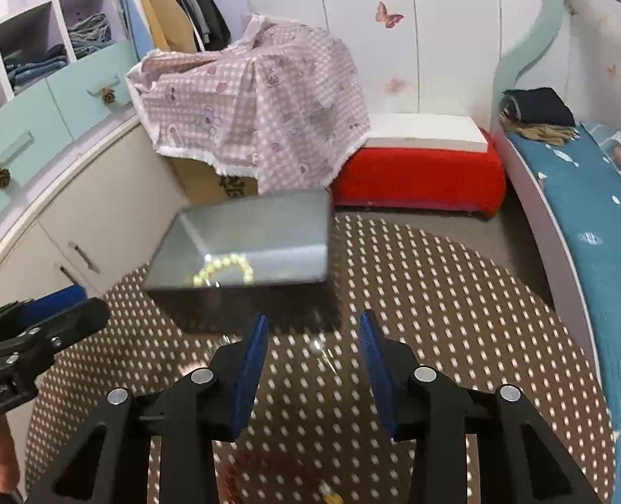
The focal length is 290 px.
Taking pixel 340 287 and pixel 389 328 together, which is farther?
pixel 340 287

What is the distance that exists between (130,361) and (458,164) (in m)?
1.196

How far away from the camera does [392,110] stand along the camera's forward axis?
1.266 metres

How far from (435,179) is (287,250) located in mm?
1027

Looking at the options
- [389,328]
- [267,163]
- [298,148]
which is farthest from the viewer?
[298,148]

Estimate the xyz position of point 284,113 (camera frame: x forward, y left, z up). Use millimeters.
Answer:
(687, 68, 359)

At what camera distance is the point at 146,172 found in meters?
0.808

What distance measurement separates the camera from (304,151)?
0.803 meters

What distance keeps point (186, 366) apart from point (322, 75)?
3.169ft

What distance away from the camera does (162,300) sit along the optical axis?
0.639ft

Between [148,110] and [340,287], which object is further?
[148,110]

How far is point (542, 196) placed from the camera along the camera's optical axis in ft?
2.261

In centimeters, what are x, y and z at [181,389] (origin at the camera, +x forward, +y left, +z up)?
(6.6, 3.5, -3.7)

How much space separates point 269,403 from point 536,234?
971 millimetres

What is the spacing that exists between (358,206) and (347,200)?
0.356ft

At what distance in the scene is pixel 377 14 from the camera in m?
0.923

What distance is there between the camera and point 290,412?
0.175 metres

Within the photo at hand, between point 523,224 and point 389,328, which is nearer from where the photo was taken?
point 389,328

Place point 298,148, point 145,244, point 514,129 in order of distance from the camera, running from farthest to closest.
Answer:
point 514,129, point 145,244, point 298,148

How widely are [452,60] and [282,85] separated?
0.896 meters

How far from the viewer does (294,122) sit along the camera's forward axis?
73.1 cm

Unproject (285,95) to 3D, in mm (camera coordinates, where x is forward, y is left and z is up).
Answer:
(683, 65, 413)

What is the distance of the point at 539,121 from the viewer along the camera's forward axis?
2.649 ft
